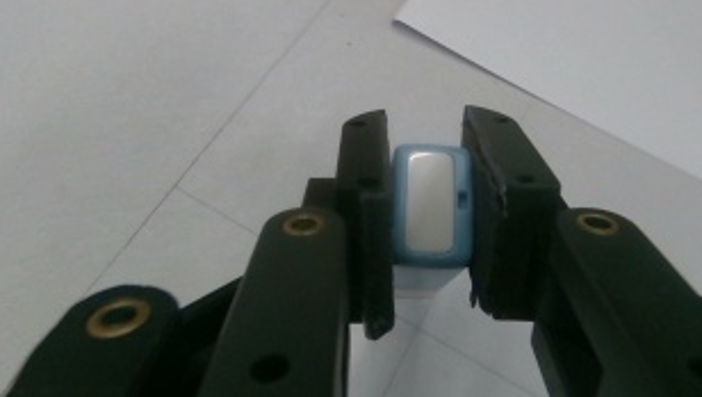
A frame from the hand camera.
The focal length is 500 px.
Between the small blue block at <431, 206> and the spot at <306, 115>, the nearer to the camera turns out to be the small blue block at <431, 206>.
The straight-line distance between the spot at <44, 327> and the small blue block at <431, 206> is 12.0 cm.
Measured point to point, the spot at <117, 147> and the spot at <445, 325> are 12.3 cm apart.
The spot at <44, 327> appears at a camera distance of 14.9 cm.
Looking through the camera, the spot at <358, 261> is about 8.9 cm away.
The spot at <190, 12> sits 19.5 cm from the camera.
